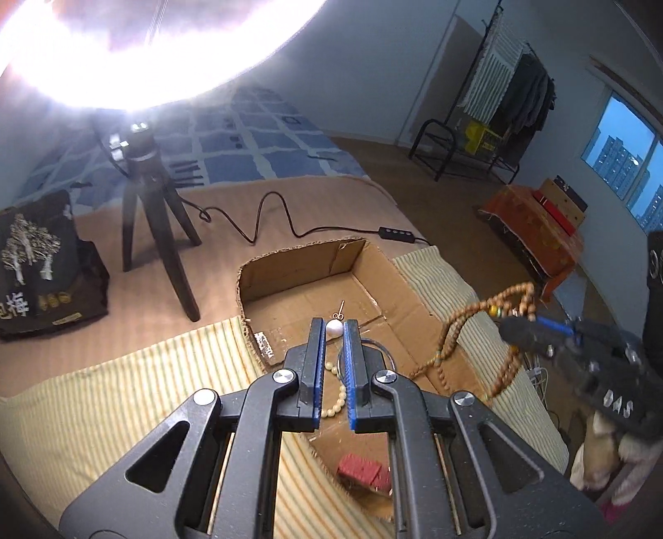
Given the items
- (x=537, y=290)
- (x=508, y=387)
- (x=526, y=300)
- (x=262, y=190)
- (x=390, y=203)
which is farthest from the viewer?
(x=537, y=290)

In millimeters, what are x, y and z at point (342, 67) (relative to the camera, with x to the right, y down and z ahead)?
(60, -1206, 1251)

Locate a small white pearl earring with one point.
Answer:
(334,328)

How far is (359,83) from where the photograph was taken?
1387mm

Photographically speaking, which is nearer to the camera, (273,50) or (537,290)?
(273,50)

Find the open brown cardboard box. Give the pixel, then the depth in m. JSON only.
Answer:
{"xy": [373, 265], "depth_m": 0.309}

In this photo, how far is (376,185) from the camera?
0.561m

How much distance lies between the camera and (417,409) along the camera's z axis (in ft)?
0.201

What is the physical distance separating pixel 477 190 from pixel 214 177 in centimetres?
208.9

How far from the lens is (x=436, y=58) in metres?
1.359

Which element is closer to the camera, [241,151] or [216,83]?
[216,83]

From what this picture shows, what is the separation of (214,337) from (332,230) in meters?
0.247

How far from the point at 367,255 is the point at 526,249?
1.475 meters

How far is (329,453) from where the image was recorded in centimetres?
18.4

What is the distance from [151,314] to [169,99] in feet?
0.724

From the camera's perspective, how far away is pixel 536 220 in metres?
1.123

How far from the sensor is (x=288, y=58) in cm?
108.3

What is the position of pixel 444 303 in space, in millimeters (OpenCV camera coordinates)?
(168, 63, 354)

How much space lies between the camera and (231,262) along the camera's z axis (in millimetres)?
312
